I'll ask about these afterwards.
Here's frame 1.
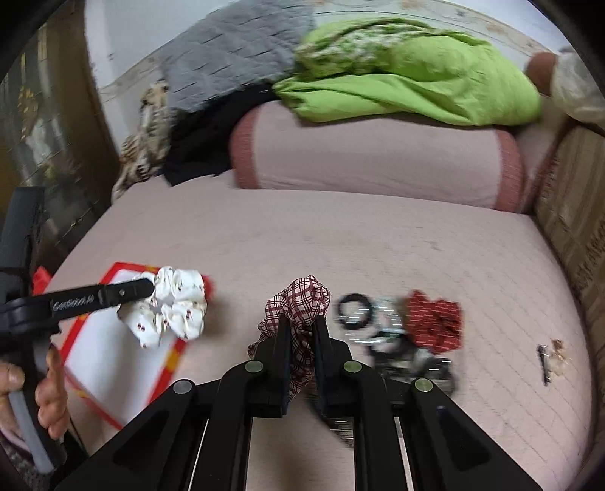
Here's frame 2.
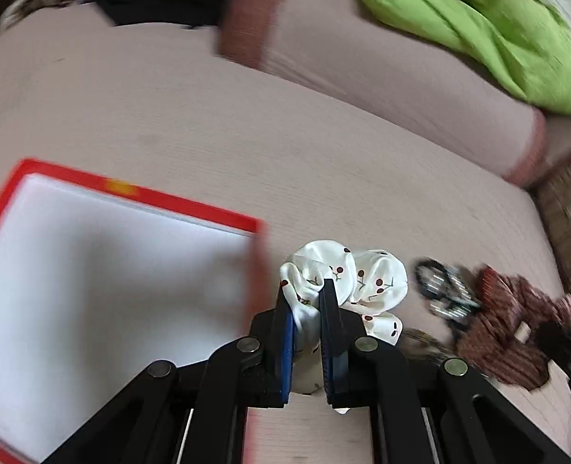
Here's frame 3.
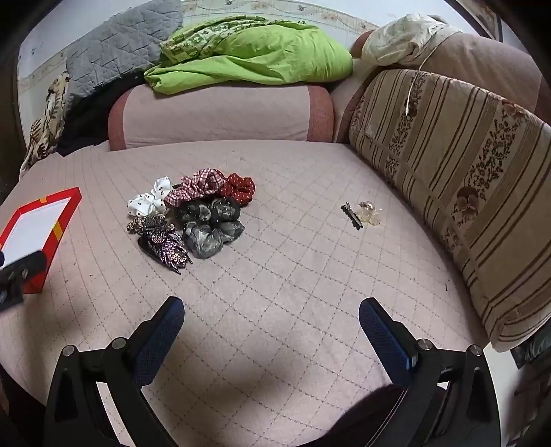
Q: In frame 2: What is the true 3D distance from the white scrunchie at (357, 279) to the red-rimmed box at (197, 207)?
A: 16 centimetres
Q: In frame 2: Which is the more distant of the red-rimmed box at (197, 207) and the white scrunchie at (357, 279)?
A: the red-rimmed box
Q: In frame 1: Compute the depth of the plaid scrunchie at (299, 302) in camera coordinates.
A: 12 centimetres
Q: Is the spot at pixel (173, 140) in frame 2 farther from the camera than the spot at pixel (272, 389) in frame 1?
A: yes
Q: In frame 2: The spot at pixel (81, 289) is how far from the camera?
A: 19 centimetres
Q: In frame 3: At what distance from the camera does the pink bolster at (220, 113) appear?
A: 56 centimetres
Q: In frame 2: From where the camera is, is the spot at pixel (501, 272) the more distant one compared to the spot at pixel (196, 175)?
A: yes
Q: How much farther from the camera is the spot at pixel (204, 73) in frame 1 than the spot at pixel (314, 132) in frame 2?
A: 13 centimetres
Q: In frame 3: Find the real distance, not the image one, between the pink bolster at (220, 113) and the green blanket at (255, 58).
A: 21 centimetres
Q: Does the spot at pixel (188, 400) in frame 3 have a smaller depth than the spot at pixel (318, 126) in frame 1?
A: yes
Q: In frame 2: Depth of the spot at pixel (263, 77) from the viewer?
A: 41 centimetres
